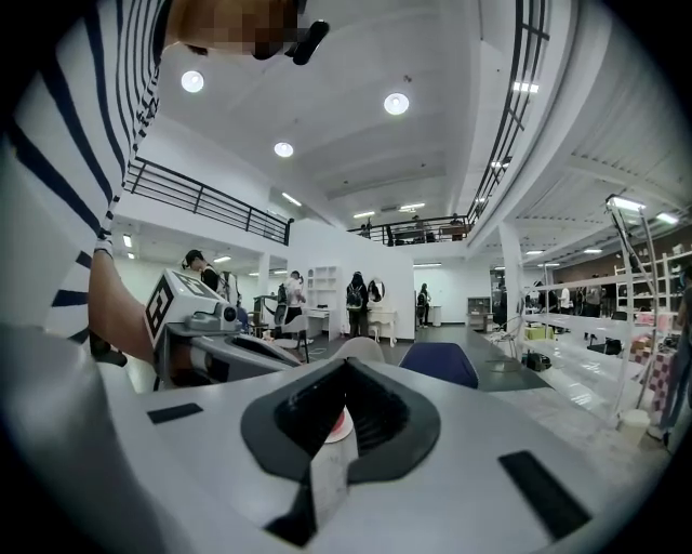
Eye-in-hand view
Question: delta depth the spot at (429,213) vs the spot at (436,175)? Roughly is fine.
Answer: 160 cm

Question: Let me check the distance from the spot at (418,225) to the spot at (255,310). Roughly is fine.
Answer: 567 cm

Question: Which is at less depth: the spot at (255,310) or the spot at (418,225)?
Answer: the spot at (255,310)

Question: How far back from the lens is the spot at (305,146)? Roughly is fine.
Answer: 439 cm

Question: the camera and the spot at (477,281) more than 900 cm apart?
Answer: no

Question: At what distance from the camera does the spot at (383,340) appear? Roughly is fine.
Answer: 373 cm

